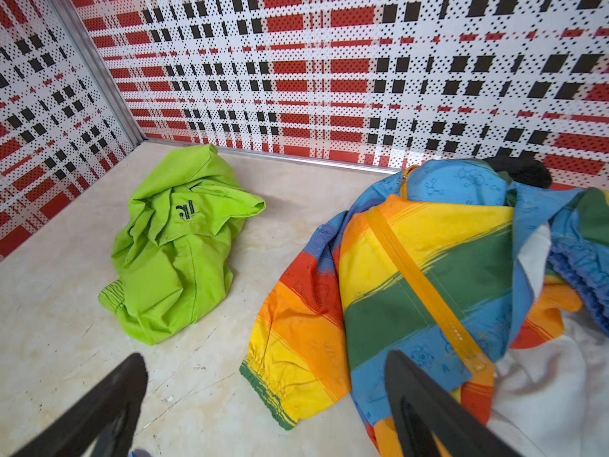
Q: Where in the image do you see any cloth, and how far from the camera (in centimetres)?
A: (175, 253), 35.9 centimetres
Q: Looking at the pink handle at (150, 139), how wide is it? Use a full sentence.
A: This image doesn't seem to have a pink handle in it.
